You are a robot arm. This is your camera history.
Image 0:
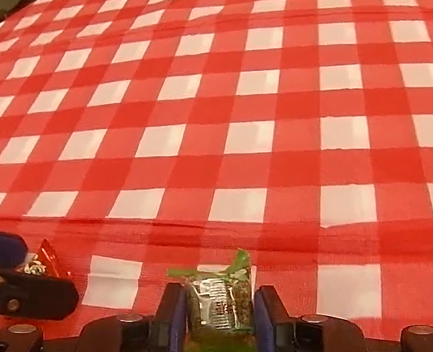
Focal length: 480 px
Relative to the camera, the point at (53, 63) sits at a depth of 413 millimetres.
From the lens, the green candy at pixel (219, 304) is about 138 millimetres away.
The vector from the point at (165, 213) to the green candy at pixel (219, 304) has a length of 121 millimetres.
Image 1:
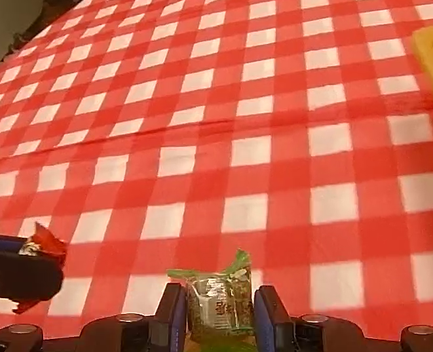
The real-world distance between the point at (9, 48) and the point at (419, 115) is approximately 2659 millimetres.
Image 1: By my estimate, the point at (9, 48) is 2528 millimetres from the camera.
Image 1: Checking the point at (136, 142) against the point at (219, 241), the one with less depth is the point at (219, 241).
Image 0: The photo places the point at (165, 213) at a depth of 255 millimetres.
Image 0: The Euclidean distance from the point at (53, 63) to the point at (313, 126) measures 252 millimetres.
